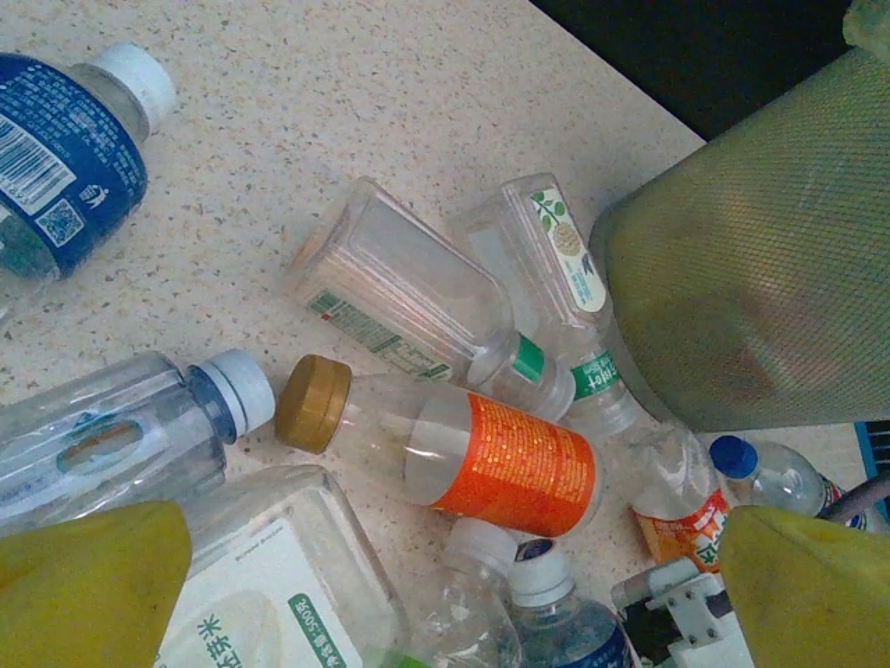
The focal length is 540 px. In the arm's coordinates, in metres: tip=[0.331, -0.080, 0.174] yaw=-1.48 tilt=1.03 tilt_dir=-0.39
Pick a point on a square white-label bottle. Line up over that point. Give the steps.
Square white-label bottle: at (278, 599)
Spot straight below the gripper: (244, 540)
Offset right in the picture: about 0.013 m
Offset up in the picture: about -0.018 m
Picture right, in the arm's axes = (cos(yaw), sin(yaw)) = (cos(-1.48), sin(-1.48)) = (0.091, -0.996)
Picture up, in the arm's axes = (-sin(yaw), cos(yaw)) = (0.996, 0.091)
Move = offset right * picture right + offset up * picture up = 0.013 * (0.091, -0.996) + (-0.018) * (0.996, 0.091) = (-0.017, -0.015) m
Goal = tip + move = (0.331, -0.080) + (-0.017, -0.015) = (0.314, -0.095) m
Length of the move = sqrt((-0.017)^2 + (-0.015)^2) = 0.023 m
Lined up before moving (within 0.02 m)? 0.023 >= 0.02, so no
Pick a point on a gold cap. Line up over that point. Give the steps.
Gold cap: at (314, 404)
Spot straight below the gripper: (244, 540)
Offset right in the picture: about 0.024 m
Offset up in the picture: about 0.051 m
Picture right, in the arm's axes = (cos(yaw), sin(yaw)) = (cos(-1.48), sin(-1.48)) = (0.091, -0.996)
Picture up, in the arm's axes = (-sin(yaw), cos(yaw)) = (0.996, 0.091)
Move = offset right * picture right + offset up * picture up = 0.024 * (0.091, -0.996) + 0.051 * (0.996, 0.091) = (0.053, -0.019) m
Goal = tip + move = (0.331, -0.080) + (0.053, -0.019) = (0.384, -0.099) m
Length of the move = sqrt(0.053^2 + (-0.019)^2) = 0.056 m
Lined up before moving (within 0.02 m)? 0.056 >= 0.02, so no
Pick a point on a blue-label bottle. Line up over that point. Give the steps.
Blue-label bottle: at (56, 167)
Spot straight below the gripper: (244, 540)
Offset right in the picture: about -0.078 m
Offset up in the picture: about 0.105 m
Picture right, in the arm's axes = (cos(yaw), sin(yaw)) = (cos(-1.48), sin(-1.48)) = (0.091, -0.996)
Picture up, in the arm's axes = (-sin(yaw), cos(yaw)) = (0.996, 0.091)
Move = offset right * picture right + offset up * picture up = -0.078 * (0.091, -0.996) + 0.105 * (0.996, 0.091) = (0.097, 0.087) m
Goal = tip + move = (0.331, -0.080) + (0.097, 0.087) = (0.428, 0.007) m
Length of the move = sqrt(0.097^2 + 0.087^2) = 0.130 m
Lined up before moving (within 0.02 m)? 0.130 >= 0.02, so no
